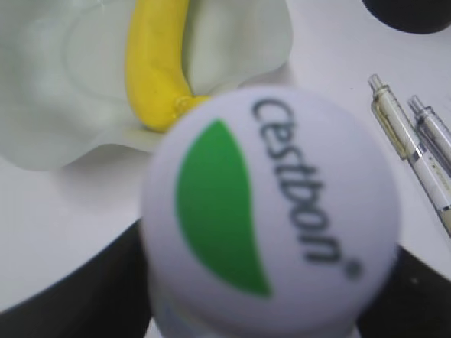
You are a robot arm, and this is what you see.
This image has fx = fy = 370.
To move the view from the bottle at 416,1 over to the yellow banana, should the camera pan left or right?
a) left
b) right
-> a
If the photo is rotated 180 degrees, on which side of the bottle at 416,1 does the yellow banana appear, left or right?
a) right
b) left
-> a
